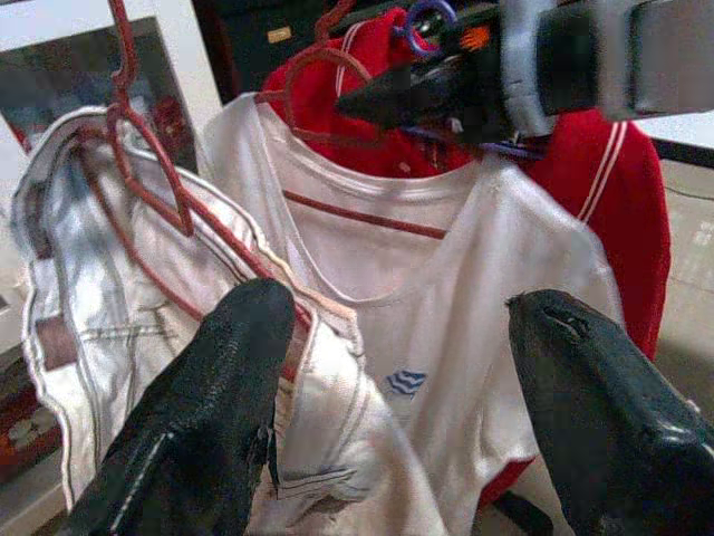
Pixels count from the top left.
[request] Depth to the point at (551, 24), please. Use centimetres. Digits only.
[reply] 20.6
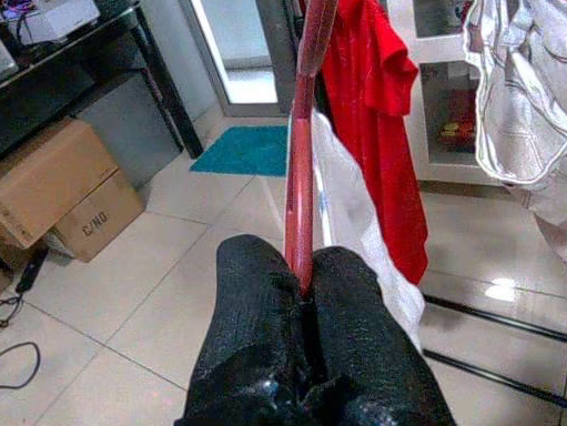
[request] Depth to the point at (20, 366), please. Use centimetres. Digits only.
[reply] 137.2
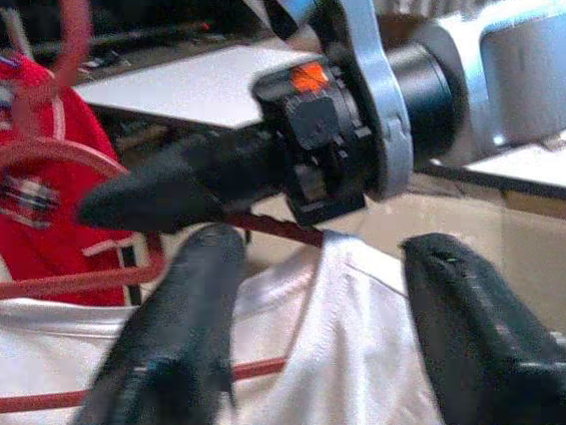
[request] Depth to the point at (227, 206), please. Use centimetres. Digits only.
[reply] 15.7
